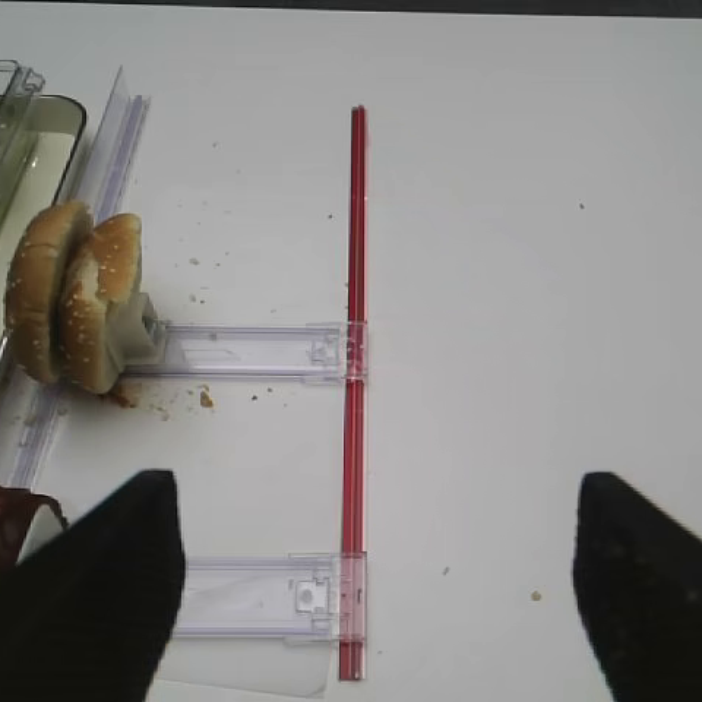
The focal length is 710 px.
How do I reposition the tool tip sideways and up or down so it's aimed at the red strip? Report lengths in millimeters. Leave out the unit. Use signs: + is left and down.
(+11, +171)
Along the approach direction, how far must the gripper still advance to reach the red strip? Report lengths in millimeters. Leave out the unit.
140
